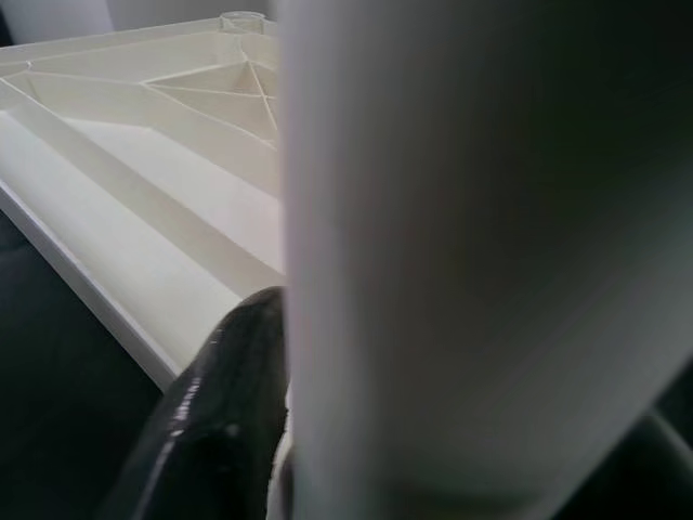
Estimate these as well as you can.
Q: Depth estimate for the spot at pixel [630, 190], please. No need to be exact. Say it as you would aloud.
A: ten centimetres
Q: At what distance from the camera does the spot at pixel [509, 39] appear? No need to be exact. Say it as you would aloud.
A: six centimetres
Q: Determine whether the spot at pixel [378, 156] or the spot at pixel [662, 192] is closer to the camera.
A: the spot at pixel [378, 156]
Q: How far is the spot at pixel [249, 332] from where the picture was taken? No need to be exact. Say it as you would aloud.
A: seven centimetres
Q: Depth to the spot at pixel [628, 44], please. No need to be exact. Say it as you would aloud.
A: nine centimetres
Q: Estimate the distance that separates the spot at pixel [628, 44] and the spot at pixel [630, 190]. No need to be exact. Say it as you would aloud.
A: three centimetres
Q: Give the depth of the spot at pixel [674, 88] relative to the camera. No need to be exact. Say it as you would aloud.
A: nine centimetres
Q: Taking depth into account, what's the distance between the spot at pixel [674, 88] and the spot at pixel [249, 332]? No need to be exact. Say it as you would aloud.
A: ten centimetres
